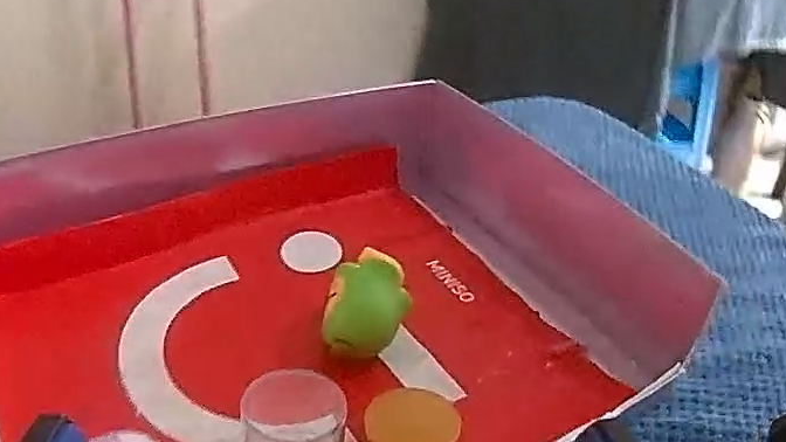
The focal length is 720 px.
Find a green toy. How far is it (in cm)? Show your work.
Location: (367, 303)
Edges: (355, 358), (382, 254)
Size in the image = √((382 − 355)² + (358 − 254)²) = 107 px
Real size ≈ 4.6 cm
Distance = focal length × real size / size in the image = 720 × 4.6 / 107 = 31.0 cm
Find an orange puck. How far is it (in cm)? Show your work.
Location: (413, 429)
Edges: (364, 430), (461, 430)
Size in the image = 461 − 364 = 97 px
Real size ≈ 3.7 cm
Distance = focal length × real size / size in the image = 720 × 3.7 / 97 = 27.5 cm
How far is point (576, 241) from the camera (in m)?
0.34
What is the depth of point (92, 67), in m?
1.37
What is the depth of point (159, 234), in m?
0.36
